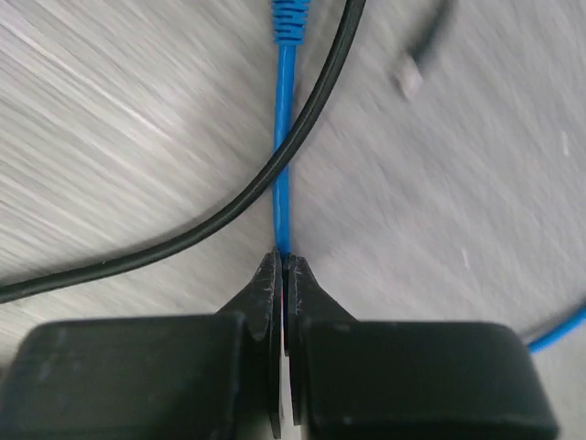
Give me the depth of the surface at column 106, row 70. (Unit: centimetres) About 11.5 centimetres from the camera.
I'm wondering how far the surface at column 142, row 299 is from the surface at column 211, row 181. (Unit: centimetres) Somewhere around 6.0 centimetres.
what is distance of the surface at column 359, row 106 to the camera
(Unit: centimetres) It's 13.2 centimetres away.
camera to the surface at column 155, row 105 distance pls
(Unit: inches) Around 4.8 inches.
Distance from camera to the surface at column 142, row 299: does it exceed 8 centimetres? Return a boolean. True
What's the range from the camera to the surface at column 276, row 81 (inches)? I'd say 4.9 inches.
